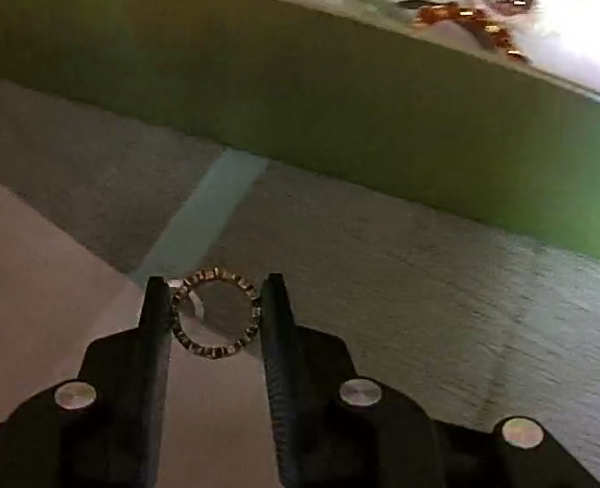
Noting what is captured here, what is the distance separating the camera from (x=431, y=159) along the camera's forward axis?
146 millimetres

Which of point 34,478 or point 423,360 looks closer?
point 34,478

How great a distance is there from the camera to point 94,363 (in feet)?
0.299

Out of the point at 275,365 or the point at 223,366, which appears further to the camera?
the point at 223,366

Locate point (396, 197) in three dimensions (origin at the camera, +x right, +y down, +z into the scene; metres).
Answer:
(0.031, -0.015, 0.172)

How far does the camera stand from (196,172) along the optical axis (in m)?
0.169

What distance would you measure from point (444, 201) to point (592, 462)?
101 mm

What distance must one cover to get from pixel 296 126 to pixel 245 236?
37mm

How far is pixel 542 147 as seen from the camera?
0.126 m

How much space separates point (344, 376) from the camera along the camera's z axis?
0.091m

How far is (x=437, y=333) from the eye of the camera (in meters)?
0.158

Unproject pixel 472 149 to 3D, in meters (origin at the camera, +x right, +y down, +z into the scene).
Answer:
(0.046, -0.024, 0.136)

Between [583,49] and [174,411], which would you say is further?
[583,49]

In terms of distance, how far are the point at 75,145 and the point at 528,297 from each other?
0.523 feet

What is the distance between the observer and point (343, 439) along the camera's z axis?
0.263ft

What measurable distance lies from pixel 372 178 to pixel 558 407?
9.7cm

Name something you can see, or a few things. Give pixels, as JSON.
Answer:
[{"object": "wider studded ring", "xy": [215, 350]}]

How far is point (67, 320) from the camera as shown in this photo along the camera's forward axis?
148 millimetres
